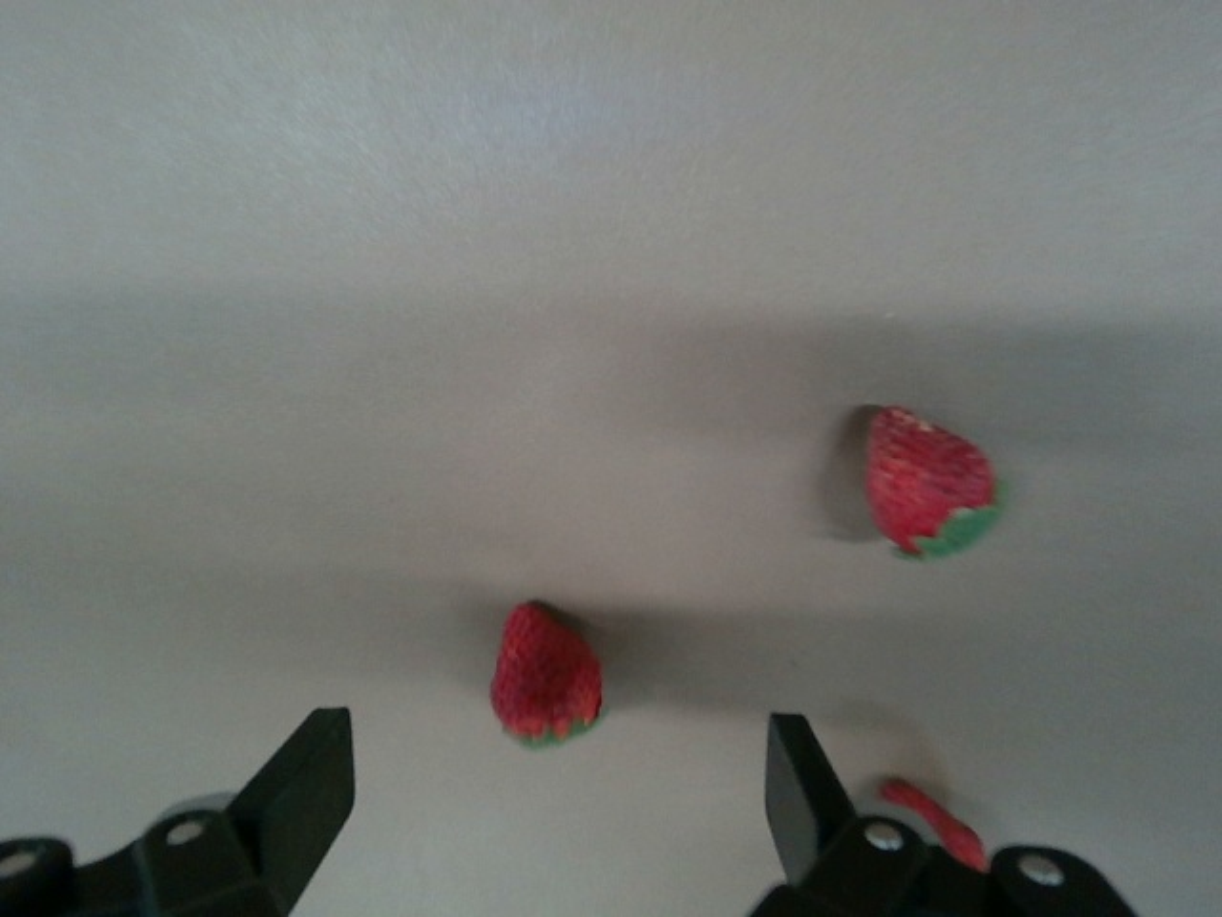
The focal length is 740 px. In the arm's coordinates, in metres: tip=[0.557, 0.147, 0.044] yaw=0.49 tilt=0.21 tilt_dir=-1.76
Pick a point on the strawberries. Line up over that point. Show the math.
Strawberries: pixel (547, 673)
Where the gripper would land: (600, 617)
Error right in the picture: about -0.012 m
Error up in the picture: about -0.008 m
Picture right, in the arm's axes = (cos(yaw), sin(yaw)) = (cos(0.49), sin(0.49)) = (0.882, 0.471)
Picture up, in the arm's axes = (-sin(yaw), cos(yaw)) = (-0.471, 0.882)
Move = error right * picture right + error up * picture up = -0.012 * (0.882, 0.471) + (-0.008) * (-0.471, 0.882) = (-0.007, -0.013) m
Target = tip + move = (0.557, 0.147) + (-0.007, -0.013) = (0.550, 0.134) m
Length of the move = sqrt((-0.007)^2 + (-0.013)^2) = 0.015 m
Lined up to begin with (within 0.02 m)? 0.015 < 0.02, so yes
